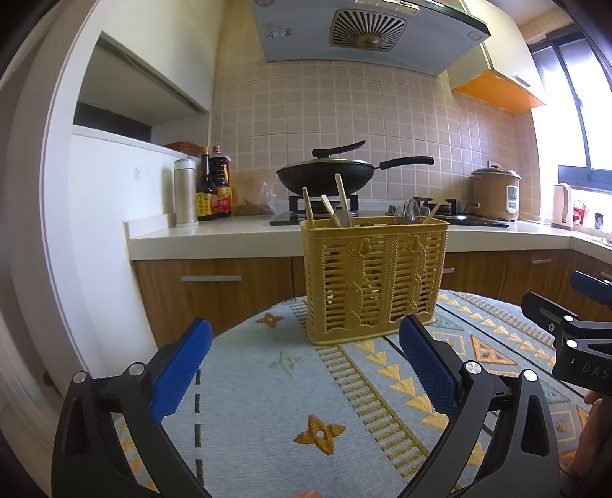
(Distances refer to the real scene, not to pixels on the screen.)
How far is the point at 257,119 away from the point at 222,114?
0.174 meters

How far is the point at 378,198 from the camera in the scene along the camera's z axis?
39.42 inches

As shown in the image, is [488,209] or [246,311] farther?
[488,209]

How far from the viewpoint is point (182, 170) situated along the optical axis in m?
0.581

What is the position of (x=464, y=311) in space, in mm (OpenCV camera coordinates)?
(255, 93, 308)

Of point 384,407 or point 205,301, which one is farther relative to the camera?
point 205,301

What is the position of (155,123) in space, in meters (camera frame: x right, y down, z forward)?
(-0.730, -0.631, 0.841)

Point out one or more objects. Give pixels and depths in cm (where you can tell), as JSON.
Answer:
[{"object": "yellow slotted utensil basket", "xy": [373, 281], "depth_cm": 25.9}, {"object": "black wok", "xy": [328, 177], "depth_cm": 61.4}, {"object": "kitchen counter", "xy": [214, 237], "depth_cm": 43.8}, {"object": "rice cooker", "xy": [495, 195], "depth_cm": 77.4}, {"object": "patterned round table", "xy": [267, 402], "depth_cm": 18.9}, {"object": "kettle", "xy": [562, 211]}]

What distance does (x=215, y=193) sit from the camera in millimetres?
770

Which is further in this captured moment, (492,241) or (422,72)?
(422,72)

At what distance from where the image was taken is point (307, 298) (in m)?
0.293

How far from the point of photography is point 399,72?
0.846 m

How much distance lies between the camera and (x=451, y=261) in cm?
46.5

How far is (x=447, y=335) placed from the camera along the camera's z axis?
0.262 meters

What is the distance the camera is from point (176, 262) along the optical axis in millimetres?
456

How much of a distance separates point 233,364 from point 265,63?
1.198 metres

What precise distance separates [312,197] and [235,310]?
41.3cm

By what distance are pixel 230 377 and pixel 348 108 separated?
3.530ft
